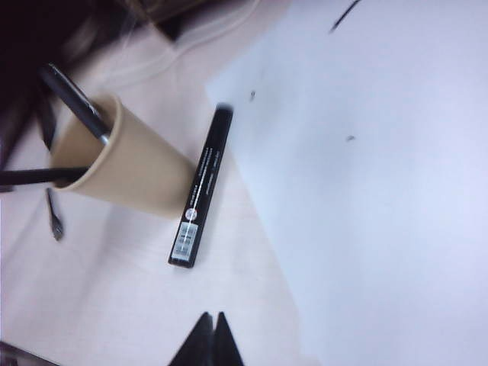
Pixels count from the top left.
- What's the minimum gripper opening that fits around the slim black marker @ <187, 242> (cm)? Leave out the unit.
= 1.6
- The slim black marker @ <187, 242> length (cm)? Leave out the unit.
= 13.7
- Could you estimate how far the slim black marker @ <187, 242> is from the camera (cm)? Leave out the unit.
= 25.0
